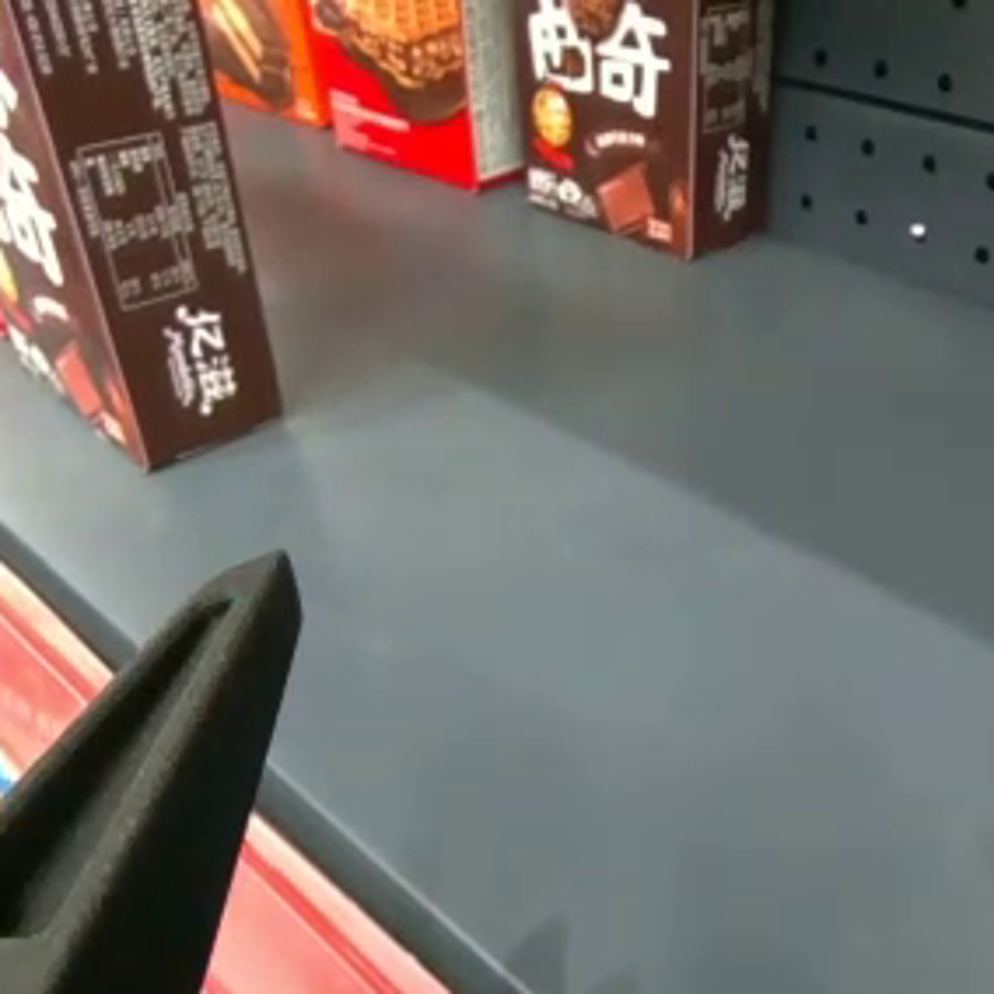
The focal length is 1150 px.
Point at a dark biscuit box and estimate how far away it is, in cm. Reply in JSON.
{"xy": [642, 68], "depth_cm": 41.8}
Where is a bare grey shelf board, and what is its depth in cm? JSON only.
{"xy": [743, 526], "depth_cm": 32.3}
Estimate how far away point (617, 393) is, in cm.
37.7
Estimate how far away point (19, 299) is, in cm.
34.1
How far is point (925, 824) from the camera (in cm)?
24.6
